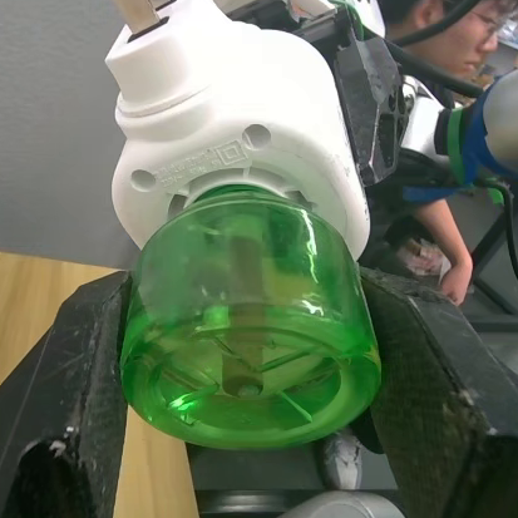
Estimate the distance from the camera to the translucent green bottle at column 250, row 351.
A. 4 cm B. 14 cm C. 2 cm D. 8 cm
D.
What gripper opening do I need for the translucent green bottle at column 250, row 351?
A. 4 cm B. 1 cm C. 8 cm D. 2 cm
A.
